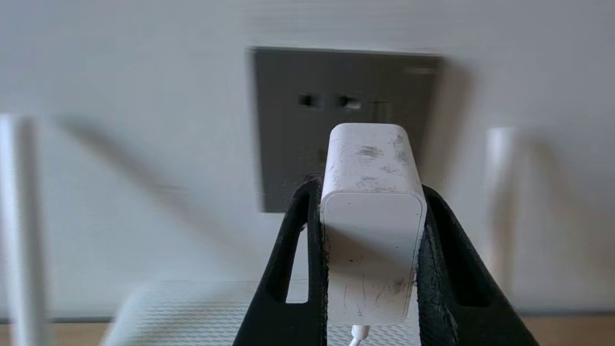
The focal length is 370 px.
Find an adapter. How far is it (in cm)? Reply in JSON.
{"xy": [373, 228], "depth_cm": 10.5}
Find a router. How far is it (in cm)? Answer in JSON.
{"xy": [197, 329], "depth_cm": 21.3}
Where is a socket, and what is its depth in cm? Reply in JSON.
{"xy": [345, 114], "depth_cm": 18.5}
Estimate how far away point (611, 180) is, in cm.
24.0
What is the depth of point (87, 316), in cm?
26.2
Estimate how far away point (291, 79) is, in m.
0.172
